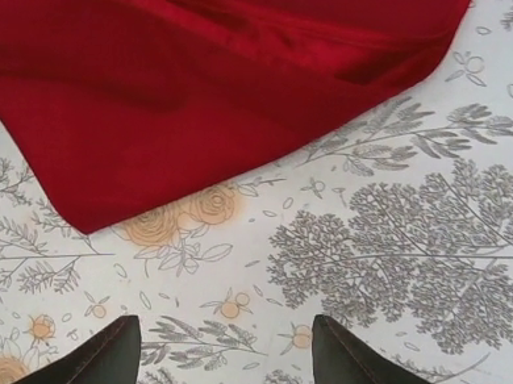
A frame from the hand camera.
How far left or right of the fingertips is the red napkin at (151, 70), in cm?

4.2 to the left

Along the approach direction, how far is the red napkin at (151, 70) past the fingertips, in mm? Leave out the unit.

179

